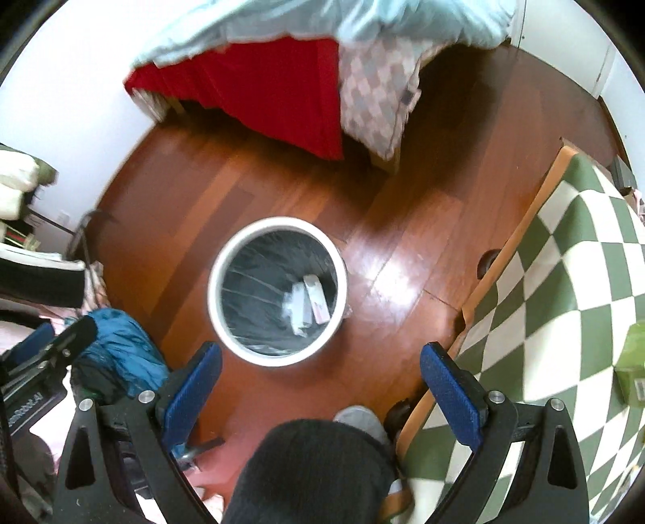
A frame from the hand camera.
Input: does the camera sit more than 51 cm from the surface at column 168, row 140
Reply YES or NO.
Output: YES
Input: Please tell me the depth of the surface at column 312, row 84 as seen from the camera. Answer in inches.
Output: About 17.7 in
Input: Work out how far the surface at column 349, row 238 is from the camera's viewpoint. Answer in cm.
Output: About 69.1 cm
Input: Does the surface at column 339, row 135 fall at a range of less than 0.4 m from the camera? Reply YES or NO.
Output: NO
